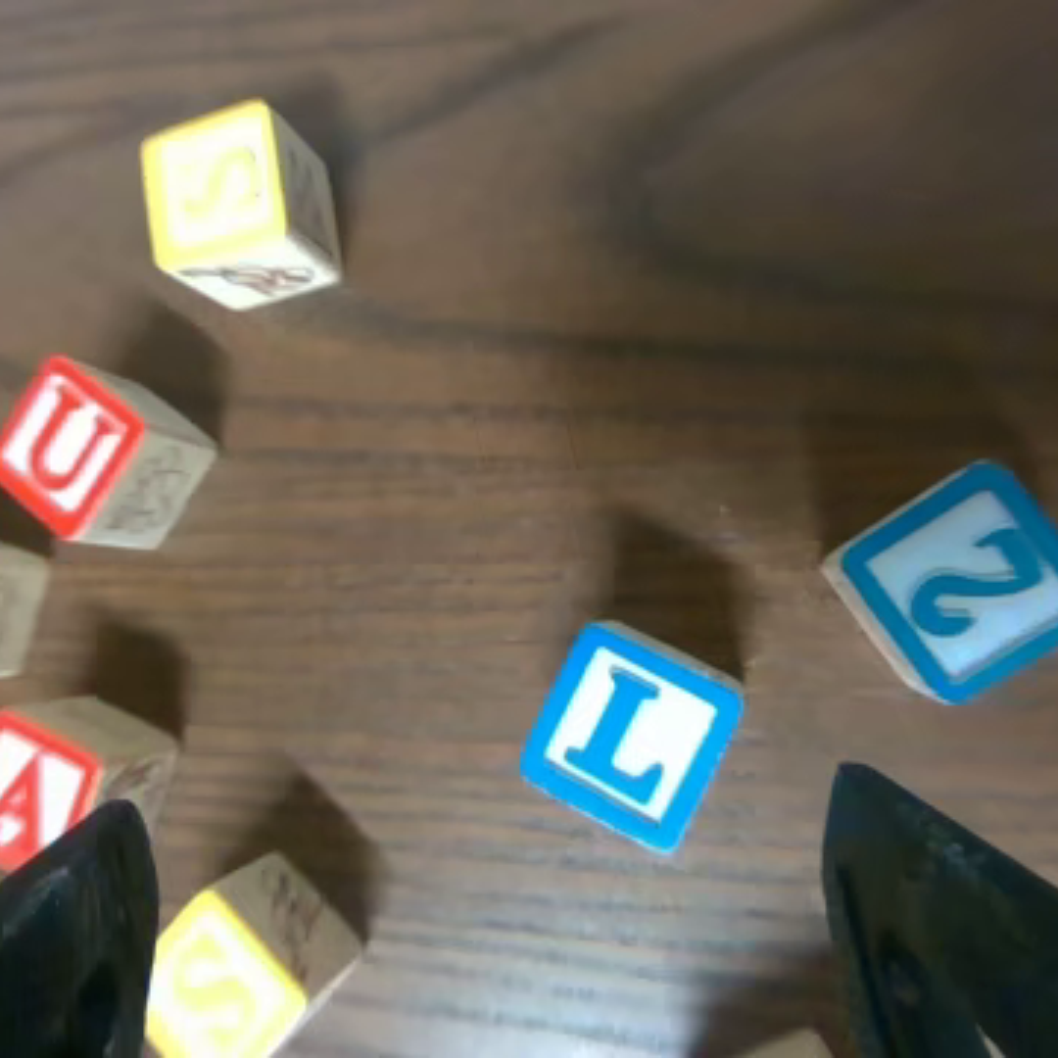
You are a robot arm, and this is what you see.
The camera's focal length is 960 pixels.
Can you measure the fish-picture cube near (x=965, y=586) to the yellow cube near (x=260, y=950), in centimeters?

I'd say 14.0 centimeters.

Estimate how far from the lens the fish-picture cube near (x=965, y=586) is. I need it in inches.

About 5.9 inches.

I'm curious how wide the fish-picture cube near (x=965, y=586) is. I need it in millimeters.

Best guess: 32 millimeters.

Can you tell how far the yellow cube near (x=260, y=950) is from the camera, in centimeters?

It's 17.8 centimeters away.

